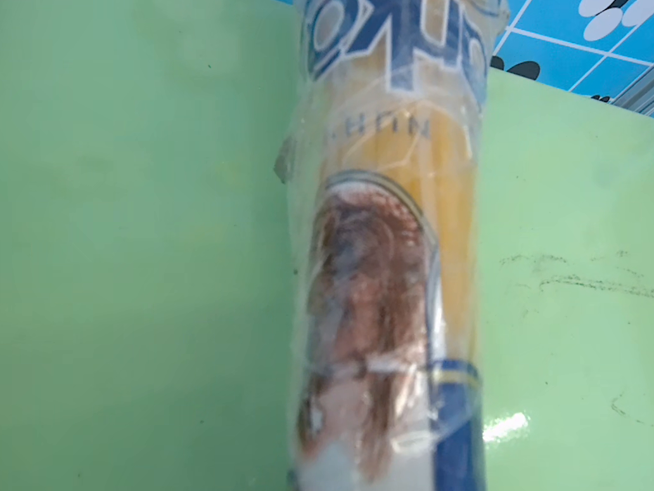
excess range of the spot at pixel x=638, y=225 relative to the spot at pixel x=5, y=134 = 6 cm.
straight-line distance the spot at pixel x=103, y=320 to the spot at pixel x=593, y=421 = 16 cm.
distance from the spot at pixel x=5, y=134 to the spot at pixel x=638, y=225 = 24 cm.
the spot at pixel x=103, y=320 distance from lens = 11 cm.
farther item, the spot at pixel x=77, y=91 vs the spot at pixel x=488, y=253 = The spot at pixel x=488, y=253.
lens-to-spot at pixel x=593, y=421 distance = 14 cm.
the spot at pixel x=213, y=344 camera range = 11 cm.
